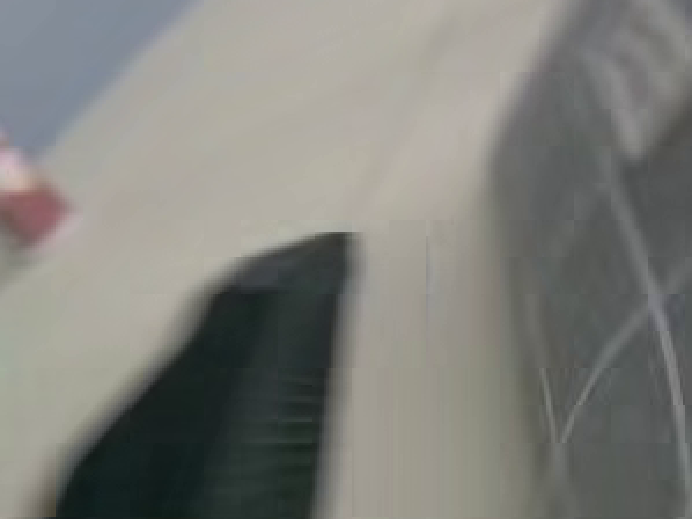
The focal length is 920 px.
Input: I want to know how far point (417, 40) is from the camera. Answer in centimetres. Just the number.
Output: 44.1
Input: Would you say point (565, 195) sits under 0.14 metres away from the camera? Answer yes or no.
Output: no
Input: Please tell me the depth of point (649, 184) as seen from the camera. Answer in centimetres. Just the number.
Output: 13.9
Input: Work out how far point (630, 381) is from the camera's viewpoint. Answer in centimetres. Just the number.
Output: 13.0
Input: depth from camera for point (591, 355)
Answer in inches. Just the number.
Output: 5.9
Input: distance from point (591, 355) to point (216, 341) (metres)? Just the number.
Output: 0.088
